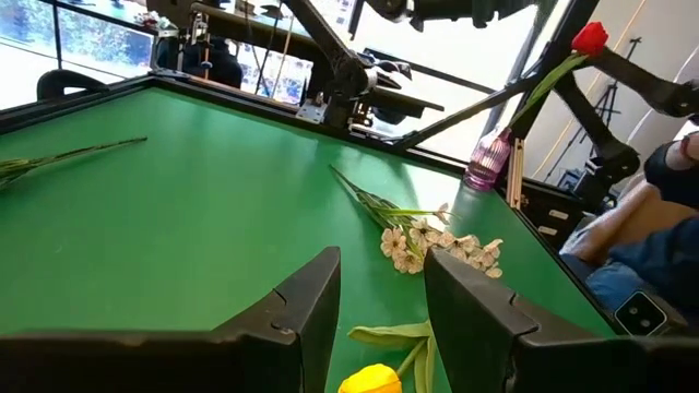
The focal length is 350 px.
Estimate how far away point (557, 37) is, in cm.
63.7
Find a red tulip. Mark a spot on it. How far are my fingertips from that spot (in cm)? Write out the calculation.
Where the fingertips would meet: pixel (385, 261), depth ≈ 11.0 cm
Red tulip: pixel (591, 38), depth ≈ 57.5 cm
Forward = object depth − fingertip depth = 57.5 − 11.0 = 46.5 cm
Right of the fingertips ≈ 38.3 cm
Down from the fingertips ≈ -28.4 cm
Total distance = √(forward² + right² + down²) = √(46.5² + 38.3² + (-28.4)²) = 66.6 cm
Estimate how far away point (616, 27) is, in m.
2.790
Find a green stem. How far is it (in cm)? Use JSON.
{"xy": [409, 360], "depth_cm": 28.3}
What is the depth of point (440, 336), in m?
0.090
